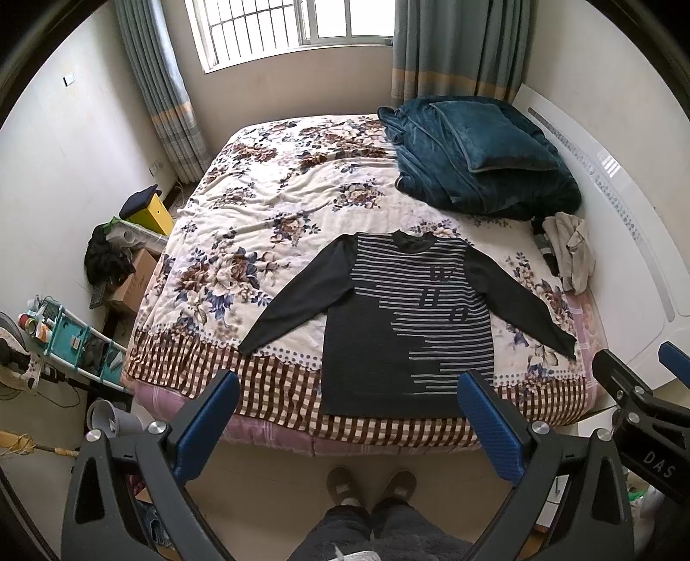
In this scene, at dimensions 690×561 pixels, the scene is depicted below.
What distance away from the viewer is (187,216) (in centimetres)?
99.5

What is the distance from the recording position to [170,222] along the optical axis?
1481mm

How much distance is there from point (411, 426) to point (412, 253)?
0.519m

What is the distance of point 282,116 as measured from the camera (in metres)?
1.529

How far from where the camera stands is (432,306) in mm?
725

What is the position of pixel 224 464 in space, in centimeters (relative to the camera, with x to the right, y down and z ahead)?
(-51.8, 73.1, 85.5)

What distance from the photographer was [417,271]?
0.788 metres

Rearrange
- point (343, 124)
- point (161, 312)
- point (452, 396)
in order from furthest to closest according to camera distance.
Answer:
point (343, 124) > point (161, 312) > point (452, 396)

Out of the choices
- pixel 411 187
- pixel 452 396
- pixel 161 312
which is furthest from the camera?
pixel 411 187

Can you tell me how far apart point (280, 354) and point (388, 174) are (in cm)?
82.5

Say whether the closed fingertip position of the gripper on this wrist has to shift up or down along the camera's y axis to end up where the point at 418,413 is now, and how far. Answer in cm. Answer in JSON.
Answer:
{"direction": "down", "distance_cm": 25.7}

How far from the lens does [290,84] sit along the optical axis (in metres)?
1.312

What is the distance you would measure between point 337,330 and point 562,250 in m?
0.847

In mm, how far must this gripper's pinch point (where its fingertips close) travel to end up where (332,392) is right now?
517

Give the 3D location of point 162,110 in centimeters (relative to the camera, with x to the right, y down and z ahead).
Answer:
(-133.2, -130.8, 120.7)

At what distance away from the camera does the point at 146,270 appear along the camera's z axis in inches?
49.67

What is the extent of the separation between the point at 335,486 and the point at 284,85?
85.46 inches

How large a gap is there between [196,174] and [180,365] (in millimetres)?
1805

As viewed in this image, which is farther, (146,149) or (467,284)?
(146,149)

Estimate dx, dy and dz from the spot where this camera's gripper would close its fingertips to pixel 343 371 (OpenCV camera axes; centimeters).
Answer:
(-0.8, 16.1, 50.1)

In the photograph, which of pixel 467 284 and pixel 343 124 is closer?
pixel 467 284

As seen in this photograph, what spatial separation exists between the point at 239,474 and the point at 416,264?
1.073m

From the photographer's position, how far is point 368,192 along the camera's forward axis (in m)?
0.974

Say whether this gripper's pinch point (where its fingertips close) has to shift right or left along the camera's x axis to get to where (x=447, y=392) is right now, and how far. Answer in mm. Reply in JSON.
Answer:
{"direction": "right", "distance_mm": 252}

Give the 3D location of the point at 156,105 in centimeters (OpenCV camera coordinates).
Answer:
(-137.7, -134.9, 115.6)

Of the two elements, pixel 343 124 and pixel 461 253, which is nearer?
pixel 461 253

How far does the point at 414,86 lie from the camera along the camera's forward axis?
47.31 inches
